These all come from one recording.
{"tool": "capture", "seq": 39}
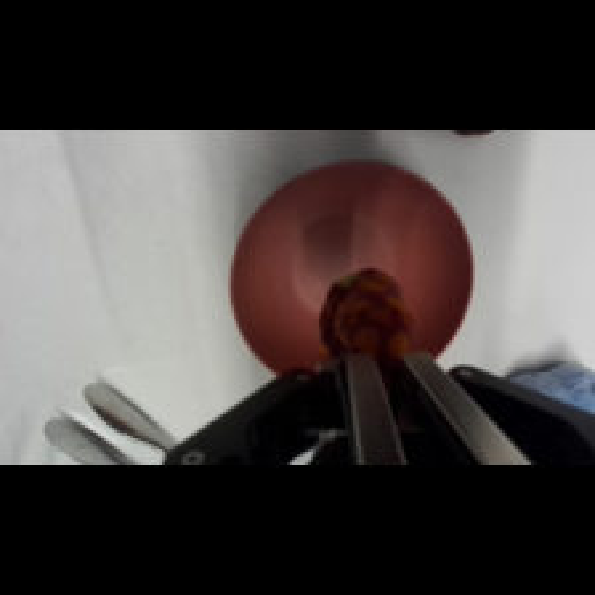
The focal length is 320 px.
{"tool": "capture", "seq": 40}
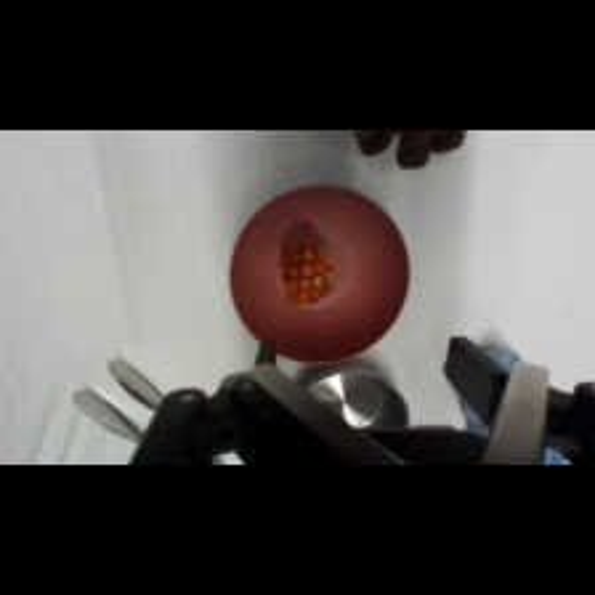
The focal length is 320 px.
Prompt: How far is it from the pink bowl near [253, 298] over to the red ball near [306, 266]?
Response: 0.068 m.

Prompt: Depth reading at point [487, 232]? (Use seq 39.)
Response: 0.274 m.

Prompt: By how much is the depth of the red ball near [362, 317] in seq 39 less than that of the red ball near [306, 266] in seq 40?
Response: 0.223 m.

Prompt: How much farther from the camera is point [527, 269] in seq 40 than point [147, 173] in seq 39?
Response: 0.109 m.

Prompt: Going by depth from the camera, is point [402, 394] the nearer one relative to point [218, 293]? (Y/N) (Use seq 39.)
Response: Y.

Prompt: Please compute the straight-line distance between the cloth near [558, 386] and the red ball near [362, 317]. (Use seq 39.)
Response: 0.259 m.

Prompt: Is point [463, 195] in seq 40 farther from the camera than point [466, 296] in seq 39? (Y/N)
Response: Y.

